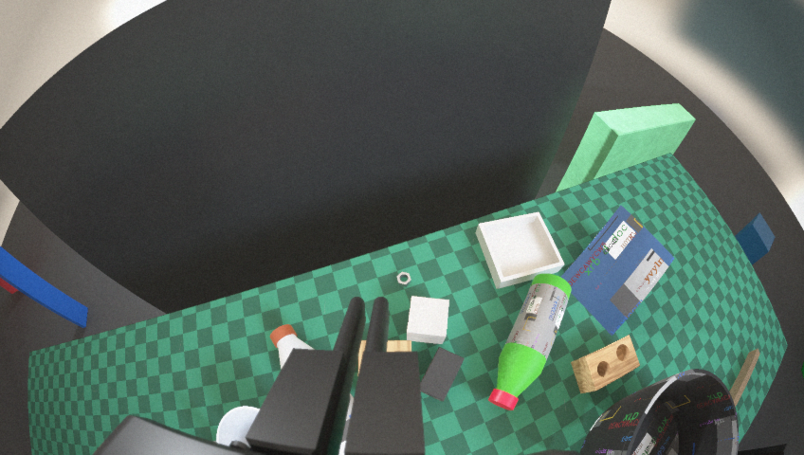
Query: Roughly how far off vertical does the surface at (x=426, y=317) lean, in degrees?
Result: 90
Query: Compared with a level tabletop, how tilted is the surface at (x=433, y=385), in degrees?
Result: 0
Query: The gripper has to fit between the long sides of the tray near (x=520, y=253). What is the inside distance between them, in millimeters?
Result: 78
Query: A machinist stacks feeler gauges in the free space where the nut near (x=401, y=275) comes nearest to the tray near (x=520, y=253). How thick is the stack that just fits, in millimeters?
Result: 106
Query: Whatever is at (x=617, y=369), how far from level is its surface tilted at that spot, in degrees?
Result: 0
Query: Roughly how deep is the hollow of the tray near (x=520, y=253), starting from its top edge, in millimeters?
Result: 18
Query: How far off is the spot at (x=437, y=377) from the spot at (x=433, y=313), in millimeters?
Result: 72
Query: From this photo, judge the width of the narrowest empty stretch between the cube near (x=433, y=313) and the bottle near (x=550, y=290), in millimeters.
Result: 65
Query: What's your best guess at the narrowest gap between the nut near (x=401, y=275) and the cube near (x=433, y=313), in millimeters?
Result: 28
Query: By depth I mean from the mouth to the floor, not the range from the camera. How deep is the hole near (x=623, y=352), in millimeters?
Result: 13
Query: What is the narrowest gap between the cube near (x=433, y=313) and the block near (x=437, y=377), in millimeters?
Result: 7
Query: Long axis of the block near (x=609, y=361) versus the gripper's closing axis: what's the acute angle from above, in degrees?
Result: 11
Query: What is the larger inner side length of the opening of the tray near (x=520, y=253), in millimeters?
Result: 87
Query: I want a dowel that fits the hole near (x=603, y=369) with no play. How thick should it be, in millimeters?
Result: 19
